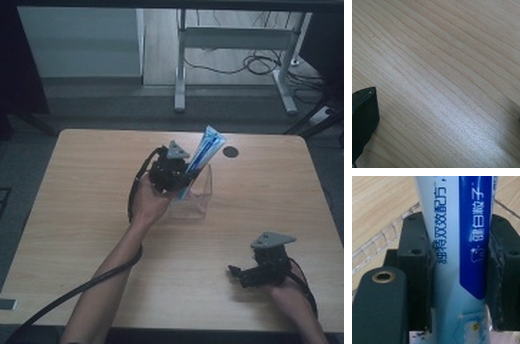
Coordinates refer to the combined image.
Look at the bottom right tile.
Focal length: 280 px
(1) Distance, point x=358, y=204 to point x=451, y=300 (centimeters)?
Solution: Best guess: 22.7 cm.
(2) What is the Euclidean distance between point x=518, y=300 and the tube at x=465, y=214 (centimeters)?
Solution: It comes to 3.0 cm.
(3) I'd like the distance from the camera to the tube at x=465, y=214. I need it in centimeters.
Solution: Somewhere near 8.5 cm.
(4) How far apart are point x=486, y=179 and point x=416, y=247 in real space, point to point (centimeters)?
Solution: Estimated: 3.0 cm.
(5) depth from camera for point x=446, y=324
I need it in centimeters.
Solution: Depth: 9.3 cm.
